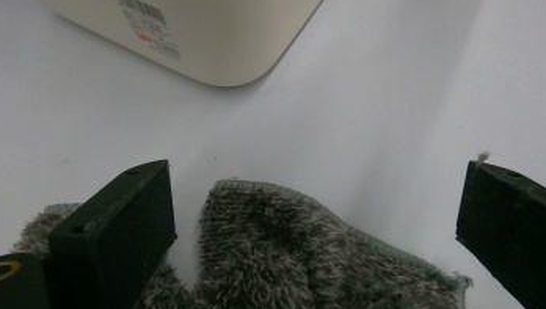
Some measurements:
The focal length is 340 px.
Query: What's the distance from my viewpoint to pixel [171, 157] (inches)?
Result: approximately 7.3 in
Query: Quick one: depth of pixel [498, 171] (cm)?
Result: approximately 8.4 cm
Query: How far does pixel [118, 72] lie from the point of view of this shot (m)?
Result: approximately 0.210 m
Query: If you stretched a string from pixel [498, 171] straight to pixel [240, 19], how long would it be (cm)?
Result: approximately 11.0 cm
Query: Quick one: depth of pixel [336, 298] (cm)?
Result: approximately 12.1 cm
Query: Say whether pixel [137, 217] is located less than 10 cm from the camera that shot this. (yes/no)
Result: yes
